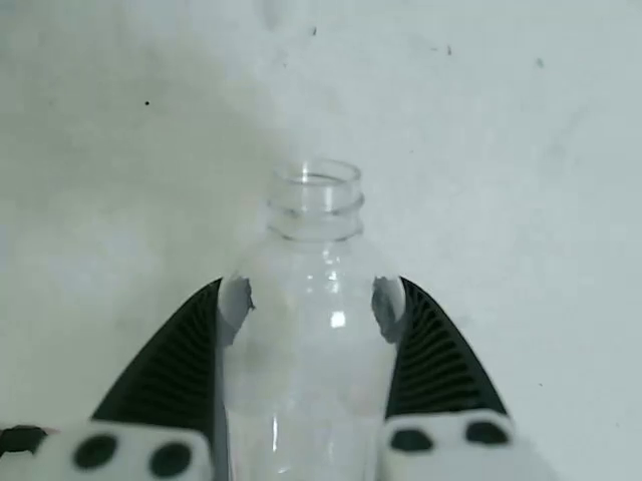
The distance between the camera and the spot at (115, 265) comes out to 15.8 cm.
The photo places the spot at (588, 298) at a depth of 19.7 cm.
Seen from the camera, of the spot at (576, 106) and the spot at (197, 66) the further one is the spot at (576, 106).
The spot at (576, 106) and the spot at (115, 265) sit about 17.3 cm from each other.
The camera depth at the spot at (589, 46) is 15.6 cm.
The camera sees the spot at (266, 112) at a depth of 14.8 cm.
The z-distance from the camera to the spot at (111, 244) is 15.6 cm.
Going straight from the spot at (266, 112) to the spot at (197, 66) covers 2.5 cm.
